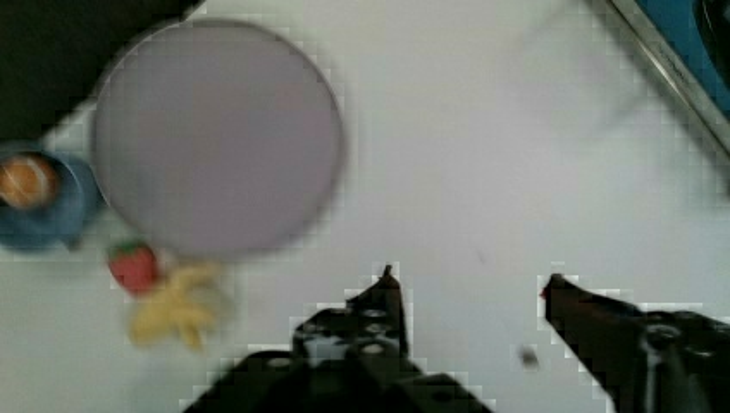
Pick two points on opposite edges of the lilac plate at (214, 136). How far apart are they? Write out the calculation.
Actual span ≈ 24.6 cm
Edge pixels: (91, 126), (345, 151)
Apparent span = √((345 − 91)² + (151 − 126)²) = 255 px
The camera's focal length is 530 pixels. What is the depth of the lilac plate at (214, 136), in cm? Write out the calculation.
Depth = focal length × actual span / apparent span = 530 × 24.6 / 255 = 51.1 cm
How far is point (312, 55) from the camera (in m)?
0.553
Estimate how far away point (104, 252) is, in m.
0.536
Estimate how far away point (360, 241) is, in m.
0.547
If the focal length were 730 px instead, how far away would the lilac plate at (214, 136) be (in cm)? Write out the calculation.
Depth = focal length × actual span / apparent span = 730 × 24.6 / 255 = 70.4 cm
